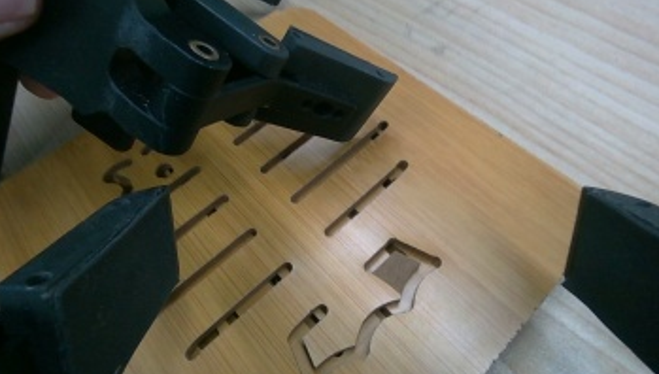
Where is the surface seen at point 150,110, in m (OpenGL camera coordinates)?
(-0.035, 0.015, -0.080)

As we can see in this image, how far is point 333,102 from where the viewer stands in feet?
0.36

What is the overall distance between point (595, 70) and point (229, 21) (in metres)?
0.14

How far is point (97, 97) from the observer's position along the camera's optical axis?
8.4 centimetres

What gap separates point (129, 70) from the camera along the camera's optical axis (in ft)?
0.27

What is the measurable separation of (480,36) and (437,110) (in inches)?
2.27

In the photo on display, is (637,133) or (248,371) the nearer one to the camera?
(248,371)

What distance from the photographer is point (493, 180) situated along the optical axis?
12.3 centimetres

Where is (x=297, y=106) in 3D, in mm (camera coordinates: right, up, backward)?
(-8, 21, -105)

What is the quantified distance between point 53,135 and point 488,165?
162mm

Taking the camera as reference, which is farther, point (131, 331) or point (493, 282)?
point (493, 282)

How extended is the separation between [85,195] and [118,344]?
79 mm

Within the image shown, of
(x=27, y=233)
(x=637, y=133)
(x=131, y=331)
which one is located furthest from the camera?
(x=637, y=133)

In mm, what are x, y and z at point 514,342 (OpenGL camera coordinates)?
(51, -43, -113)

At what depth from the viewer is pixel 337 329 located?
0.10 meters

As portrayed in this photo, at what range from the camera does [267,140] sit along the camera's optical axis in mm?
136

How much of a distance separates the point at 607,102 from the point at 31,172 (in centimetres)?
20.6

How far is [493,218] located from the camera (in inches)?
4.61

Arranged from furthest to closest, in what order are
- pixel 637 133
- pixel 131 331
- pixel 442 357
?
pixel 637 133 > pixel 442 357 > pixel 131 331

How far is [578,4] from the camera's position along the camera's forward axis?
177 millimetres

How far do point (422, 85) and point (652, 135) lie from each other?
82 mm

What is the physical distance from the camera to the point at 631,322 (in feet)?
0.23
